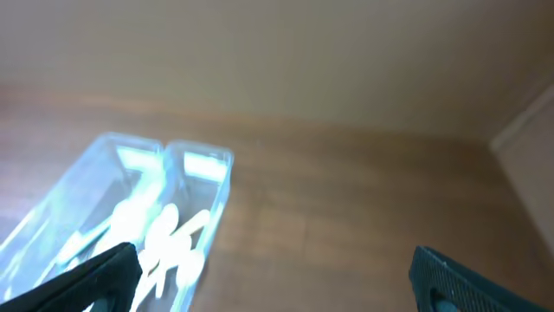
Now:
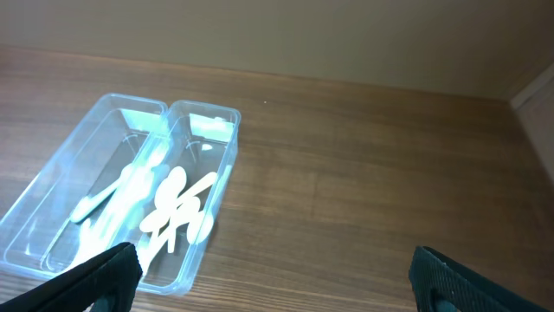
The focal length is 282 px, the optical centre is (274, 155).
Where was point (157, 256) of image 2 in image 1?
[145, 299]
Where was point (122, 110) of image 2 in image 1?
[118, 150]
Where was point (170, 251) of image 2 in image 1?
[157, 296]
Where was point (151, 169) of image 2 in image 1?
[144, 206]
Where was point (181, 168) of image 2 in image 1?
[174, 205]
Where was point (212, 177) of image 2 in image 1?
[205, 214]
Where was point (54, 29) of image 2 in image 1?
[59, 72]
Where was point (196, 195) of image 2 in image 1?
[189, 235]
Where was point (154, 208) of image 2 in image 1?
[143, 248]
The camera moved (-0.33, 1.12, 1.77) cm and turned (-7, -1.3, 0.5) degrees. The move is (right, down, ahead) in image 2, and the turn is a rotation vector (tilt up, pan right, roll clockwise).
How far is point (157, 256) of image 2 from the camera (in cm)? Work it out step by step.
Same point in image 1: (145, 299)
Lens distortion: small
With the camera's turn undone = (145, 299) rotated by (7, 1.3, -0.5) degrees = (160, 258)
Disparity in x = 160 - 157 = 3 px, too small to triangulate
Depth by eye: about 44.5 cm
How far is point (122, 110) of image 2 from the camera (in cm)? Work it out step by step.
Same point in image 1: (118, 150)
Lens distortion: small
With the camera's turn undone = (118, 150) rotated by (7, 1.3, -0.5) degrees = (125, 117)
Disparity in y = 117 - 110 = 7 px, too small to triangulate
Depth by eye: about 54.2 cm
